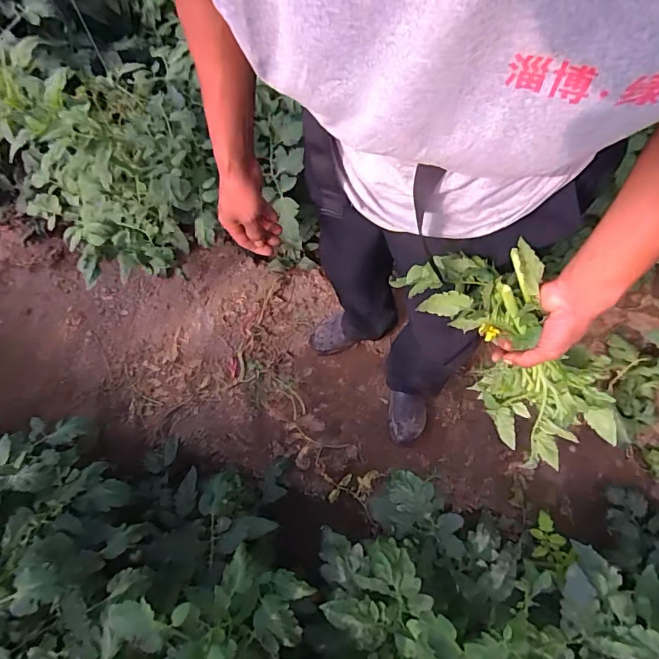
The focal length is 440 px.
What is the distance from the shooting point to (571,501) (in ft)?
4.130

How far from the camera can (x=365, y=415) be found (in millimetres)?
1315

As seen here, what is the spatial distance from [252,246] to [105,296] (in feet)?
3.330

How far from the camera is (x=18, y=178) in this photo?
1.417 metres

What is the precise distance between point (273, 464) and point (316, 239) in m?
0.717

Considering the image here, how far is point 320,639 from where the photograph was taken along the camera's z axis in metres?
0.791

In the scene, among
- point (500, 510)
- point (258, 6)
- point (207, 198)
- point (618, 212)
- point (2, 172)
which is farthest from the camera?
point (2, 172)

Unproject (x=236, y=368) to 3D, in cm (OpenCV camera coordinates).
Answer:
(-28.6, 12.0, 136.9)

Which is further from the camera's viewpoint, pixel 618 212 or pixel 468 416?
pixel 468 416

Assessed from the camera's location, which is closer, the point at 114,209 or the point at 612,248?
the point at 612,248

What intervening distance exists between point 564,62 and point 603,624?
0.964 metres

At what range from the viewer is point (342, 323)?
4.402 feet

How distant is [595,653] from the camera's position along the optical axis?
0.838 metres

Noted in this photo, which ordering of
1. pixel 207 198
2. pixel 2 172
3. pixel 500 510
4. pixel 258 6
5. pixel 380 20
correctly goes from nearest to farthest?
pixel 380 20 < pixel 258 6 < pixel 207 198 < pixel 500 510 < pixel 2 172

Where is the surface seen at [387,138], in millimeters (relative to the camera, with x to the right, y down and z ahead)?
(44, -143, 333)

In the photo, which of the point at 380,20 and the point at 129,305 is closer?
the point at 380,20

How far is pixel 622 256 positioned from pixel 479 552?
67.1 cm

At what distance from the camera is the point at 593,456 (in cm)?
128.6

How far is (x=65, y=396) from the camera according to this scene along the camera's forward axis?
1365 mm

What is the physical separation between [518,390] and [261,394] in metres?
0.884

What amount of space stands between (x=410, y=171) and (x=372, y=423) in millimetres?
971

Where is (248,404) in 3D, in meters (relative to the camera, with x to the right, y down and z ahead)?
(-0.243, 0.224, 1.328)

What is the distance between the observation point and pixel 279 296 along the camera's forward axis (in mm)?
1434
